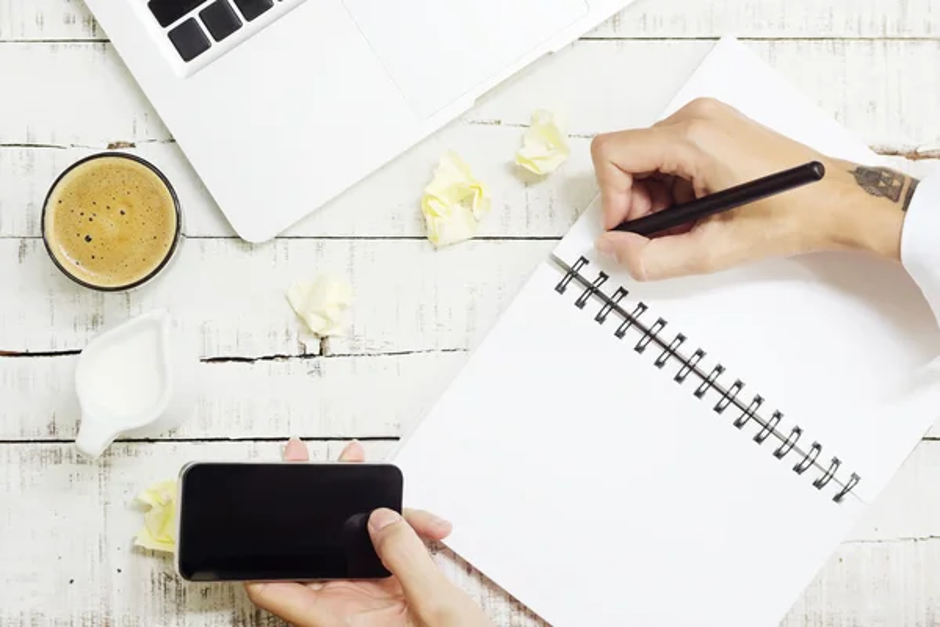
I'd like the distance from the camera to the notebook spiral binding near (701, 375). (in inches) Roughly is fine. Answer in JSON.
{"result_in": 37}
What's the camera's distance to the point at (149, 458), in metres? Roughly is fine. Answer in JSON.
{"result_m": 0.95}
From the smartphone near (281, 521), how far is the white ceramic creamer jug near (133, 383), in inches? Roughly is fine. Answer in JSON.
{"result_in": 5}
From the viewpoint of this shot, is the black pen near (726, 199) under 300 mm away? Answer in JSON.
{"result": false}
